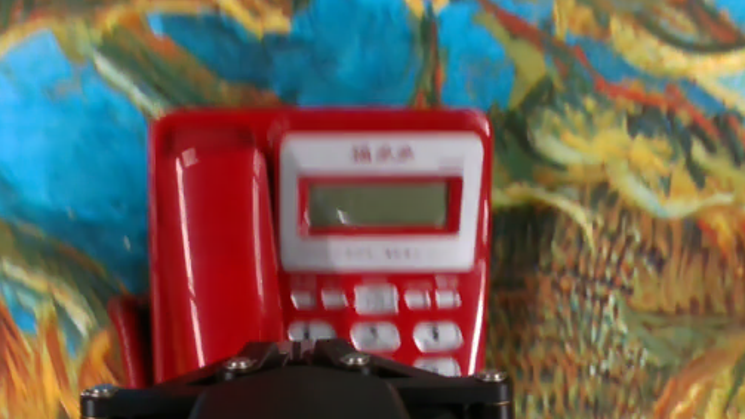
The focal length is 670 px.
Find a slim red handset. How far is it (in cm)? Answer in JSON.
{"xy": [215, 276], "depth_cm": 29.2}
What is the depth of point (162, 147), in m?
0.312
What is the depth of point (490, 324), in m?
0.368
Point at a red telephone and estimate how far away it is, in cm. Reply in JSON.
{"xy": [366, 178], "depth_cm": 30.6}
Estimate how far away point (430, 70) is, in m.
0.366
